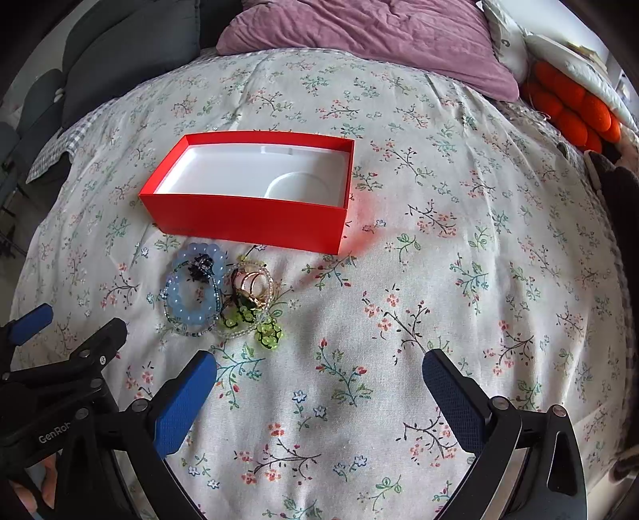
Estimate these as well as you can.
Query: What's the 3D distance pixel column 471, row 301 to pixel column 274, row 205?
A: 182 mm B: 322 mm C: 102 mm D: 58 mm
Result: A: 182 mm
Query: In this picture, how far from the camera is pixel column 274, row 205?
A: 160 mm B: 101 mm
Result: A: 160 mm
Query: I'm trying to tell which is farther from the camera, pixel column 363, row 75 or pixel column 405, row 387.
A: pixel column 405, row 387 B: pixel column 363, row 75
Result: B: pixel column 363, row 75
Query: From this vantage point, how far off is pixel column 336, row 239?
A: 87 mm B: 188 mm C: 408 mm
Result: B: 188 mm
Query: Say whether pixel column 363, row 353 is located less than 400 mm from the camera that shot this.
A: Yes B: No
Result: A: Yes
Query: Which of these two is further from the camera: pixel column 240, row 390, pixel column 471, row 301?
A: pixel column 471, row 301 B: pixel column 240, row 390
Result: A: pixel column 471, row 301
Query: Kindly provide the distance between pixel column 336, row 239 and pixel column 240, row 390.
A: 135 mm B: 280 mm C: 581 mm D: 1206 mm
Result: A: 135 mm
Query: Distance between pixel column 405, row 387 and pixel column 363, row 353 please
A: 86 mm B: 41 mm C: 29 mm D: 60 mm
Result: B: 41 mm
